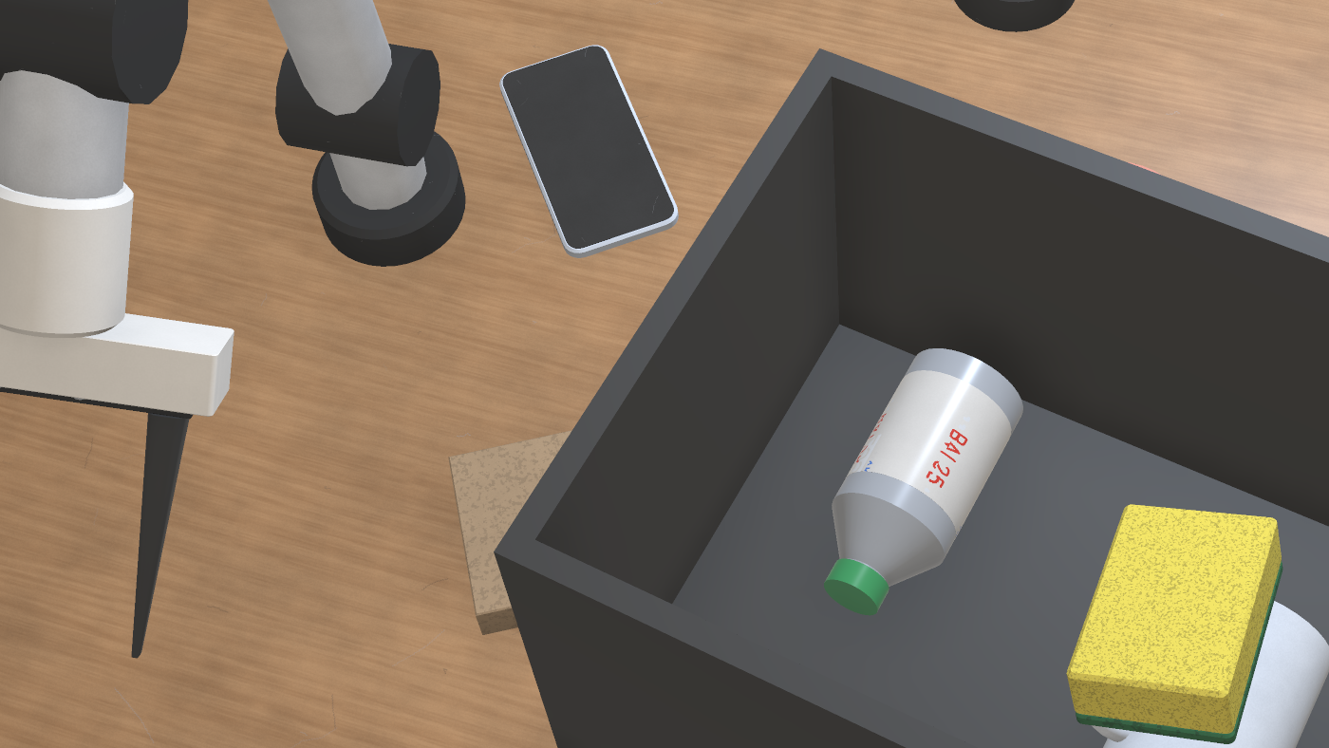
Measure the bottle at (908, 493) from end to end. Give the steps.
True size ≈ 14.4 cm
Endpoints: (844, 607), (983, 362)
Size in the image = √((983 - 844)² + (607 - 362)²) = 282 px
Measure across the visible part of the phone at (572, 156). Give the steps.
True size ≈ 6.9 cm
Endpoints: (534, 172), (642, 128)
Size in the image = √((642 - 534)² + (172 - 128)²) = 117 px
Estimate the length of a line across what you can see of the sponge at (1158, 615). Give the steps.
True size ≈ 7.6 cm
Endpoints: (1092, 597), (1261, 644)
Size in the image = √((1261 - 1092)² + (644 - 597)²) = 175 px
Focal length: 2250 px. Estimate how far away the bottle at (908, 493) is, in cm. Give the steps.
Distance from the camera = focal length × true size / size in the image = 2250 × 14.4 / 282 = 114.9 cm
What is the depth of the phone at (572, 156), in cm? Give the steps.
Distance from the camera = focal length × true size / size in the image = 2250 × 6.9 / 117 = 132.7 cm
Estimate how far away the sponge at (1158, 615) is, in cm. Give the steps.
Distance from the camera = focal length × true size / size in the image = 2250 × 7.6 / 175 = 97.7 cm
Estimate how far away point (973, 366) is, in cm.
115.2
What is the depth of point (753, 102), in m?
1.336
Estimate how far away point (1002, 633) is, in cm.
114.1
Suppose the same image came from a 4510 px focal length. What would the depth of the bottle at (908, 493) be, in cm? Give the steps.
Distance from the camera = focal length × true size / size in the image = 4510 × 14.4 / 282 = 230.3 cm
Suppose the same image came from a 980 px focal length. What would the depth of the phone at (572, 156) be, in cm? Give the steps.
Distance from the camera = focal length × true size / size in the image = 980 × 6.9 / 117 = 57.8 cm
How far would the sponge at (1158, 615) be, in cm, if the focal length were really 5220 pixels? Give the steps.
Distance from the camera = focal length × true size / size in the image = 5220 × 7.6 / 175 = 226.7 cm
